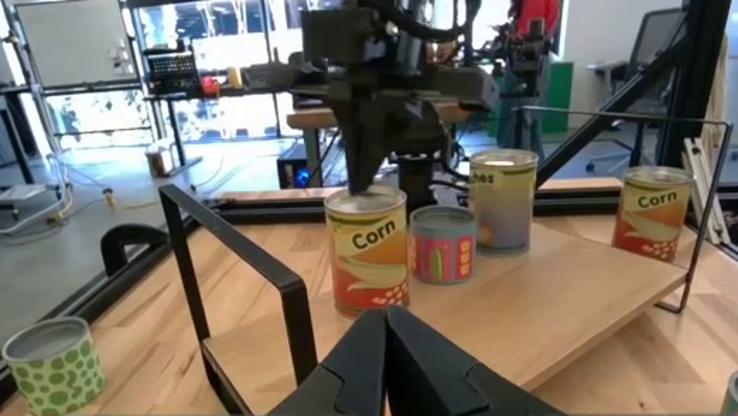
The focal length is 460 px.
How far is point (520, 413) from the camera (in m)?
0.058
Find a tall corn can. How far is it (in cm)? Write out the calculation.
Location: (501, 177)
Edge pixels: (503, 150), (503, 252)
Apparent size = 252 - 150 = 102 px
Physical size ≈ 10.4 cm
Distance from the camera = focal length · physical size / apparent size = 460 · 10.4 / 102 = 46.9 cm
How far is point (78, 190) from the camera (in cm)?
396.2
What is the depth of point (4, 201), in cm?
334.6
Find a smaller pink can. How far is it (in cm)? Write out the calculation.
Location: (441, 225)
Edge pixels: (442, 205), (442, 283)
Apparent size = 283 - 205 = 78 px
Physical size ≈ 7.9 cm
Distance from the camera = focal length · physical size / apparent size = 460 · 7.9 / 78 = 46.6 cm
